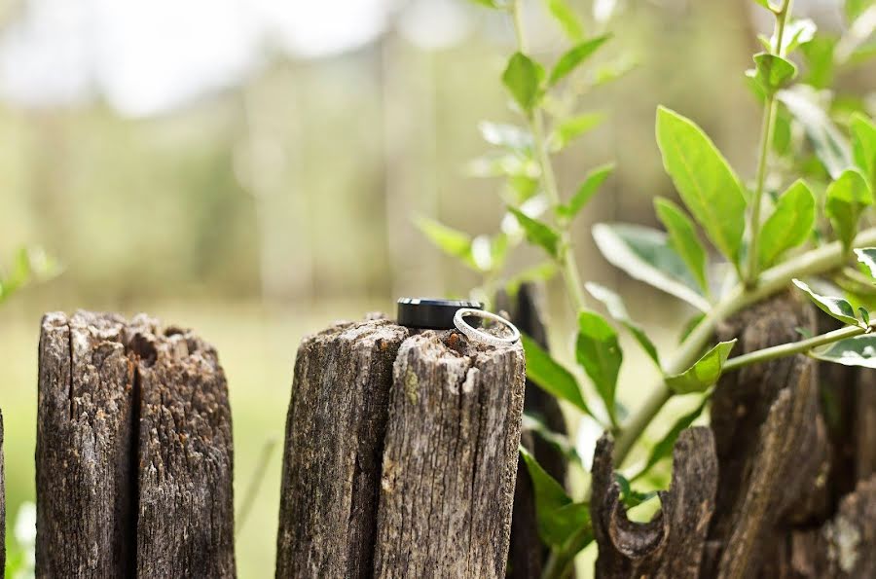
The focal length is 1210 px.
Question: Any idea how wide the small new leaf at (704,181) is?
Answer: About 1.7 centimeters.

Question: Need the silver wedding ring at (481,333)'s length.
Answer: About 1.8 centimeters.

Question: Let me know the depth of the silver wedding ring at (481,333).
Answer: About 31.7 centimeters.

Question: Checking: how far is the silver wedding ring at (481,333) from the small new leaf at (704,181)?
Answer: About 9.9 centimeters.

